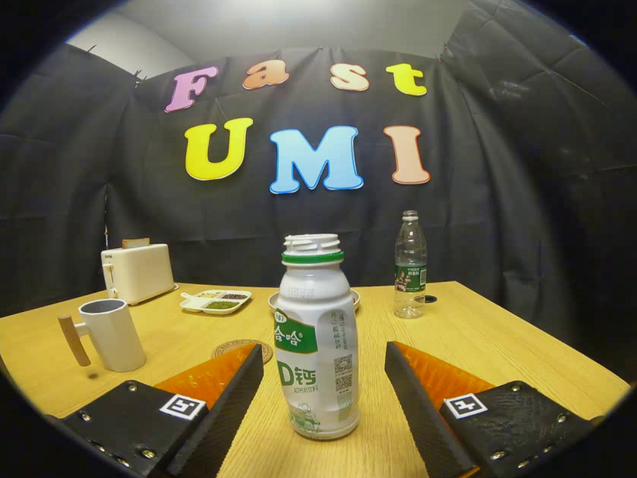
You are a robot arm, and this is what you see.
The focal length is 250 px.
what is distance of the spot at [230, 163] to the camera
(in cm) The camera is 97.3 cm from the spot at [230, 163].
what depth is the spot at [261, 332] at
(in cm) The spot at [261, 332] sits about 39.5 cm away.
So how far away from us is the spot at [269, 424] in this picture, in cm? 15.9 cm or so.
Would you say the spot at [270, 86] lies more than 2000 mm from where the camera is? No
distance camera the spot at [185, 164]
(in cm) About 101.1 cm from the camera.
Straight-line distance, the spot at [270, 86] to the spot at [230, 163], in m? roughly 0.484 m
